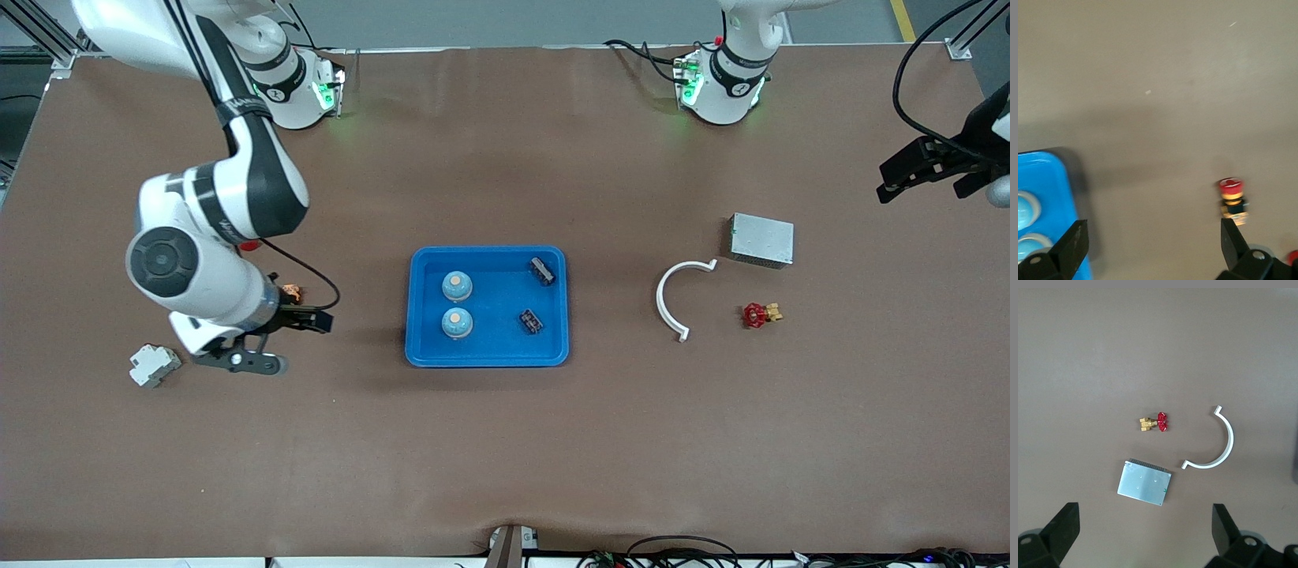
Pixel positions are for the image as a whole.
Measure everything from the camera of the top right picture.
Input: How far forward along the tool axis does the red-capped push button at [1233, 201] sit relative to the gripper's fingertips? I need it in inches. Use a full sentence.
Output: The red-capped push button at [1233, 201] lies ahead of the gripper tips, along the gripper axis, by 8.1 inches.
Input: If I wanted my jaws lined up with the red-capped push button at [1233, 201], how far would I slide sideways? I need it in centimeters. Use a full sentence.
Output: Measured sideways from the fingers, the position of the red-capped push button at [1233, 201] is 12.1 centimeters to the right.
